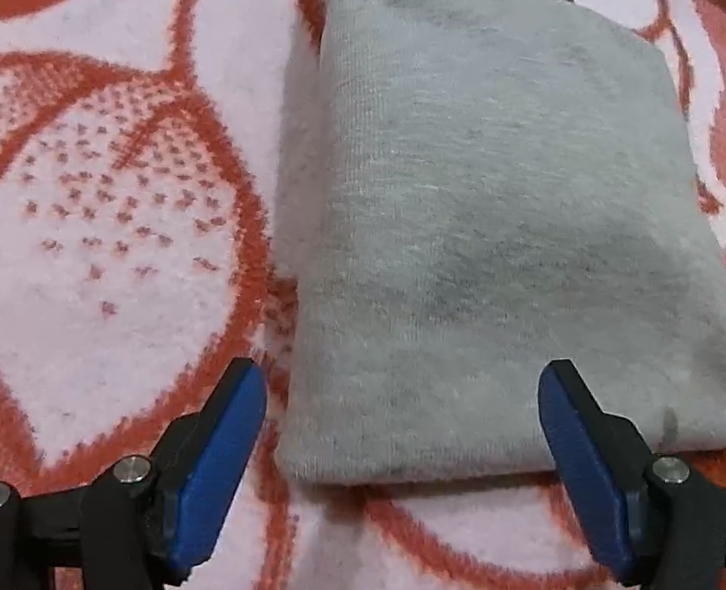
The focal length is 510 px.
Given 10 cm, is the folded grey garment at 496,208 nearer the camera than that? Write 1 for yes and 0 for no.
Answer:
0
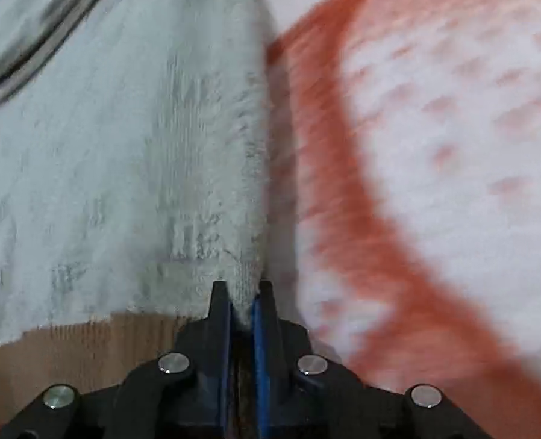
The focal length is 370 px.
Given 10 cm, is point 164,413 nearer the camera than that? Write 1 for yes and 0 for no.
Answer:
1
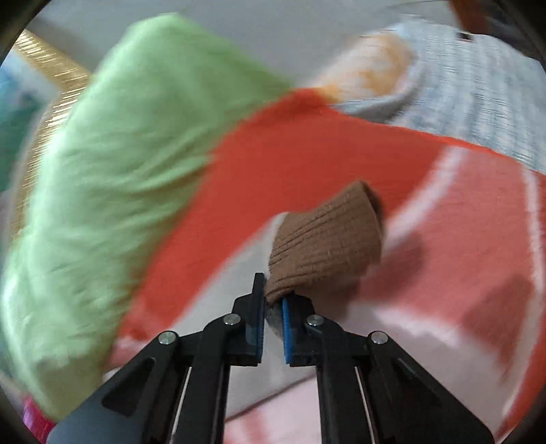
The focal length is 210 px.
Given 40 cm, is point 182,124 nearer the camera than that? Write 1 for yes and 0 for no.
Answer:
1
